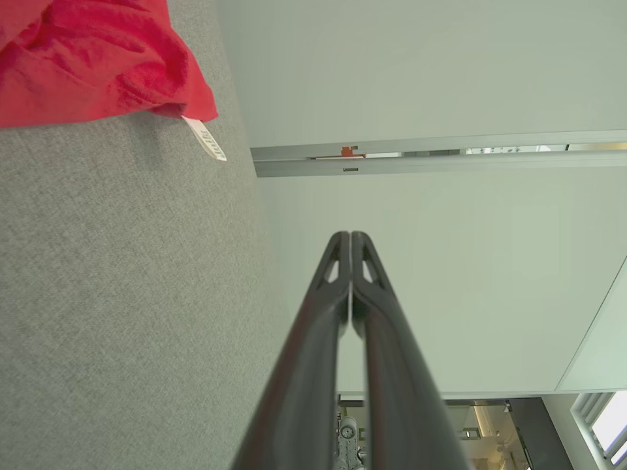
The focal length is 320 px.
**Question:** Camera distance of point column 427, row 45?
**Answer:** 57.8 centimeters

**Question:** Work out which of point column 162, row 282 and point column 443, row 111 is closer to the camera.
**Answer:** point column 162, row 282

**Question:** Under 11 centimeters from the camera, point column 179, row 128? Write 1 for yes and 0 for no.
**Answer:** 0

**Question:** So how far away from us is point column 369, row 153 in this picture?
**Answer:** 71.5 centimeters

**Question:** What's the camera depth reading for point column 194, row 401?
**Answer:** 27.2 centimeters

